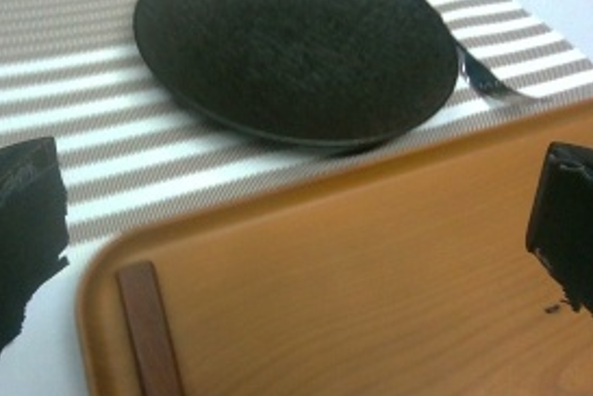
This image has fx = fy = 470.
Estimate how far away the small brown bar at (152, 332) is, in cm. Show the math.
Physical span ≈ 1.5 cm
Edges: (131, 337), (169, 328)
Span in the image = sqrt((169 - 131)^2 + (337 - 328)^2) = 39 px
Distance from the camera = focal length * physical span / span in the image = 470 * 1.5 / 39 = 18.1 cm
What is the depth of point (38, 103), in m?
0.269
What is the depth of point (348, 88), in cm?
29.1
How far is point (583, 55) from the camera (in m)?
0.360
